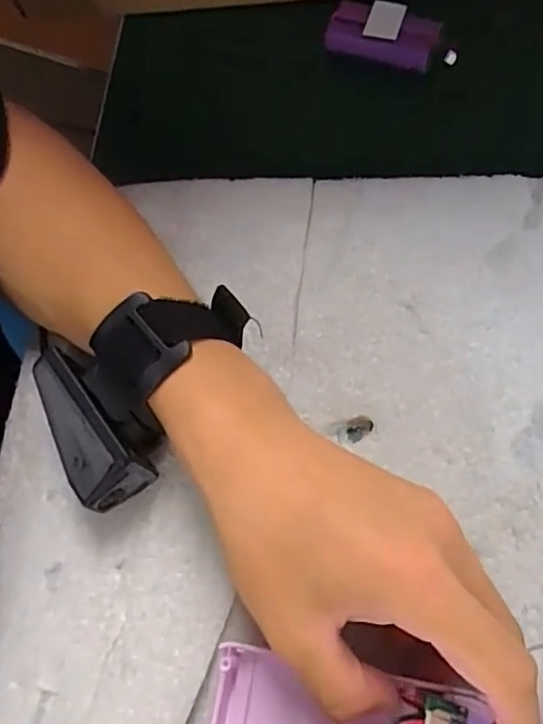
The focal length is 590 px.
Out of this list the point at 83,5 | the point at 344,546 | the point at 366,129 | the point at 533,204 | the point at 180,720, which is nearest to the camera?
the point at 344,546

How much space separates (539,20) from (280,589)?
38.4cm

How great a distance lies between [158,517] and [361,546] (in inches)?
4.31

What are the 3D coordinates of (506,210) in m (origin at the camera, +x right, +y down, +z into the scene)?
(0.123, -0.080, 0.295)

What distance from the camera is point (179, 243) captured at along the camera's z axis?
0.31 meters

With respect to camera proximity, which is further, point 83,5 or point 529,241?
point 83,5

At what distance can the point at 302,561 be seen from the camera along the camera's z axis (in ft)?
0.64

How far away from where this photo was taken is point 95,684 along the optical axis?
240 mm

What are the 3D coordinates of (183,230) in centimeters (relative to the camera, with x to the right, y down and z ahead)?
(-4.6, -7.1, 31.4)

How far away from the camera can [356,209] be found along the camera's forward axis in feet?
1.01

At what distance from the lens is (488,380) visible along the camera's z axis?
269 mm

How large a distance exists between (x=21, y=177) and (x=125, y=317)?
100 millimetres

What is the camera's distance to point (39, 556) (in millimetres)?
263

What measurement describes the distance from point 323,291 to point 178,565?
14.1 cm

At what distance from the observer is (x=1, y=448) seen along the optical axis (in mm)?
290

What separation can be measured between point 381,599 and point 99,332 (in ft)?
0.47

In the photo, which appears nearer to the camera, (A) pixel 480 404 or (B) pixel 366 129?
(A) pixel 480 404

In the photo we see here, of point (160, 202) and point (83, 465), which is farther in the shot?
point (160, 202)

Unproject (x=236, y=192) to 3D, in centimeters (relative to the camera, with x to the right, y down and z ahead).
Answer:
(-1.9, -9.5, 32.4)

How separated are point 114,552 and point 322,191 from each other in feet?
0.67

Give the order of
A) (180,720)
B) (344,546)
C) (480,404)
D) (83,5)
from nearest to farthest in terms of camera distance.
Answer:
(344,546) → (180,720) → (480,404) → (83,5)

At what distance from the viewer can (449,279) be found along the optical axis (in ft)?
0.94

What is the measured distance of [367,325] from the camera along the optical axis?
28.3 cm
